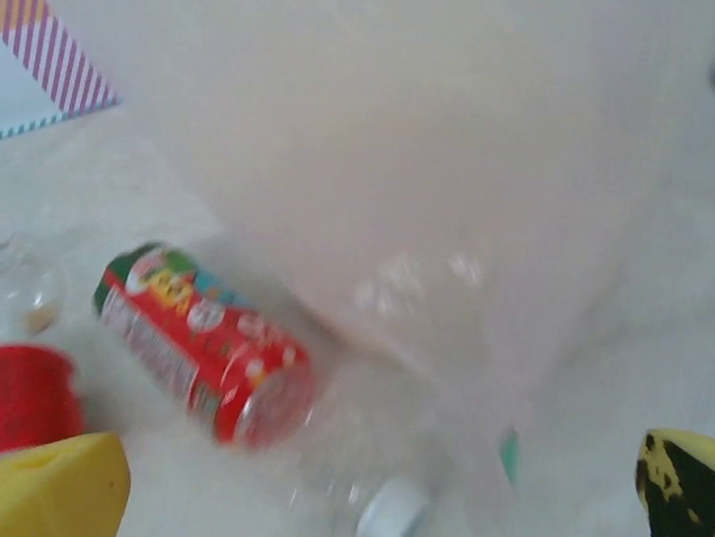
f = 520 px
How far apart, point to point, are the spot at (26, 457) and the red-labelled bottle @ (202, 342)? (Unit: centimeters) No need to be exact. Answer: Roughly 16 cm.
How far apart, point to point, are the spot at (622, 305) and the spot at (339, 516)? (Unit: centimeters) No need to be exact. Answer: Roughly 18 cm.
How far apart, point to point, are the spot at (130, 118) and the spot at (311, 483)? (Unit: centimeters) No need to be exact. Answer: Roughly 39 cm.
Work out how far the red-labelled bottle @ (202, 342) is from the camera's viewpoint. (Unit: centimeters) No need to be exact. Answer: It's about 24 cm away.
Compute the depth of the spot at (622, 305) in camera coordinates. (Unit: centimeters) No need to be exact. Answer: I'd say 27 cm.
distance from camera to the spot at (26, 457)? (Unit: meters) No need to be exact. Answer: Its depth is about 0.08 m.
